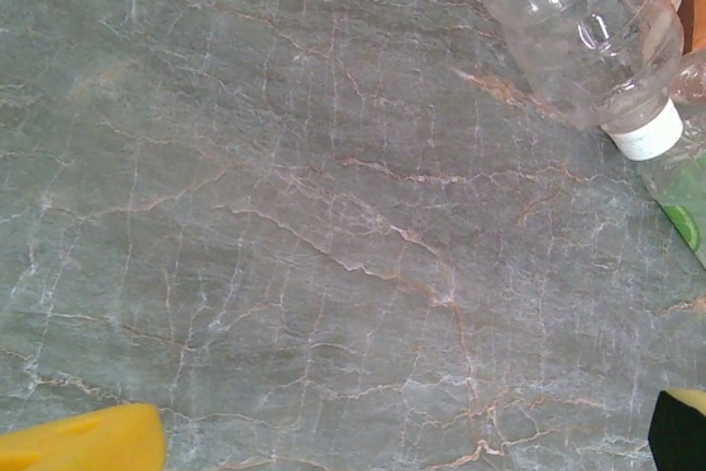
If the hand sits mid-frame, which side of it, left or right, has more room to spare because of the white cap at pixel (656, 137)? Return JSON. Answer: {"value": "left"}
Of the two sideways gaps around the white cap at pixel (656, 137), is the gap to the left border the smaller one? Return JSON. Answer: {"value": "no"}
